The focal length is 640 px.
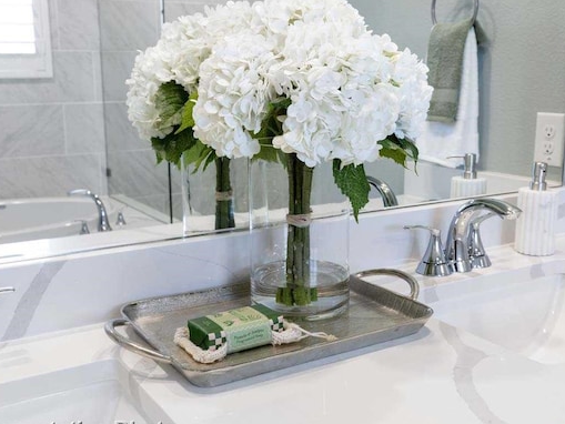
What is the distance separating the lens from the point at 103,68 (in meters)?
1.13

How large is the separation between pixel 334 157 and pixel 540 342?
67 centimetres

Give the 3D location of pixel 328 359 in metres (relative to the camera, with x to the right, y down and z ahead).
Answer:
(0.06, 0.20, 0.87)

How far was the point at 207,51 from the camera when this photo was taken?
0.96 m

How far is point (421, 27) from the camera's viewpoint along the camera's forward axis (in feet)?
4.68

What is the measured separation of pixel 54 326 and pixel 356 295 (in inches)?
19.1

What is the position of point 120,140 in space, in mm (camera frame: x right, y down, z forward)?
(-285, -126, 1128)

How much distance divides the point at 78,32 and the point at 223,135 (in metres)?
0.47

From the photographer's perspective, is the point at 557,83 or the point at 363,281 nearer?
the point at 363,281

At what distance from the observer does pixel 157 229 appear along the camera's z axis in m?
1.10

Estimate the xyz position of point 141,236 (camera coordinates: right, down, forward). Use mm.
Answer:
(-234, 41, 1064)

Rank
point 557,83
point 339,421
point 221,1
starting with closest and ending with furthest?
point 339,421
point 221,1
point 557,83

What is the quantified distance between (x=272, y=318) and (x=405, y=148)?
1.03 ft

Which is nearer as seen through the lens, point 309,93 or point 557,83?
point 309,93

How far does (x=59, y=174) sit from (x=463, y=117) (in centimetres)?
91

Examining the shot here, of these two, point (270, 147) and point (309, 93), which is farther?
point (270, 147)

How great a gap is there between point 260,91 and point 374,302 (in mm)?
426

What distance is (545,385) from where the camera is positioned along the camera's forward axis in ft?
2.60

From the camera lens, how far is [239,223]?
1.13 meters

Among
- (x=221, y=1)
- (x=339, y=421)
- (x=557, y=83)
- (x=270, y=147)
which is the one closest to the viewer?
(x=339, y=421)

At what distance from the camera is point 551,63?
1.54 metres

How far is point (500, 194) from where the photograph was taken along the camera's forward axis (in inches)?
59.2

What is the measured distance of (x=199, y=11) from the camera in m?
1.11
